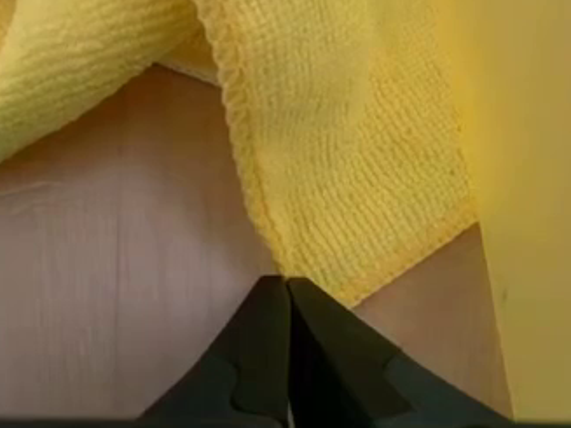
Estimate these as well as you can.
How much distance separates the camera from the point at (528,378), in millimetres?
Roughly 134 millimetres.
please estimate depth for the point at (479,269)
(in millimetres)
Roughly 141 millimetres.
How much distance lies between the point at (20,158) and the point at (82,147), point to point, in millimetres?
Roughly 12 millimetres.
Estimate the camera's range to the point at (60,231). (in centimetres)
Roughly 10.5 centimetres.
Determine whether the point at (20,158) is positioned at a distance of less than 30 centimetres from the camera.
Yes.
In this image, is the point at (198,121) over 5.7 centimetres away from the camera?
Yes.
